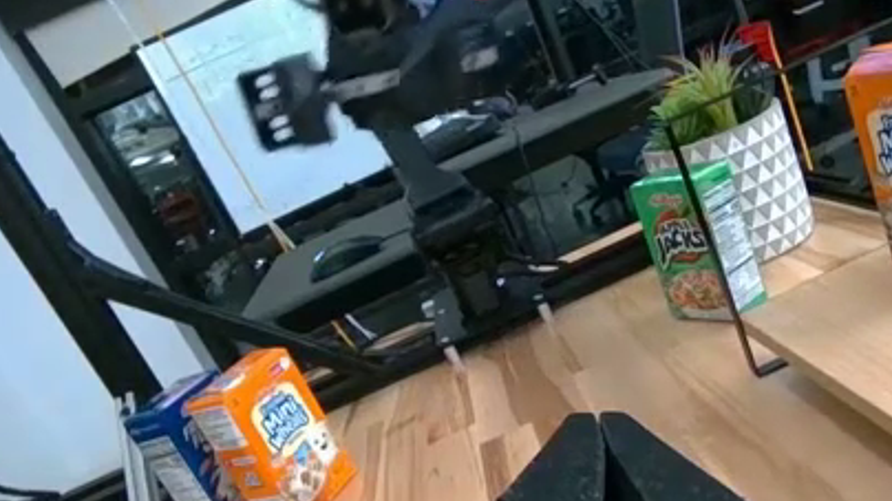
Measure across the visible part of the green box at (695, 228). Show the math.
Actual span: about 12.5 cm
Opposite edges: (676, 170), (726, 319)
Span in the image = sqrt((726 - 676)^2 + (319 - 170)^2) = 157 px
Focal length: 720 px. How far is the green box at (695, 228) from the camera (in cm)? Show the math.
Distance from the camera = focal length * actual span / span in the image = 720 * 12.5 / 157 = 57.3 cm
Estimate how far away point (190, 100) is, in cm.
274.9
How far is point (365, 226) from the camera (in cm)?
130.8
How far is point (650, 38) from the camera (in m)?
2.541
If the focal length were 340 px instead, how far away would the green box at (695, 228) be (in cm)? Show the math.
Distance from the camera = focal length * actual span / span in the image = 340 * 12.5 / 157 = 27.1 cm
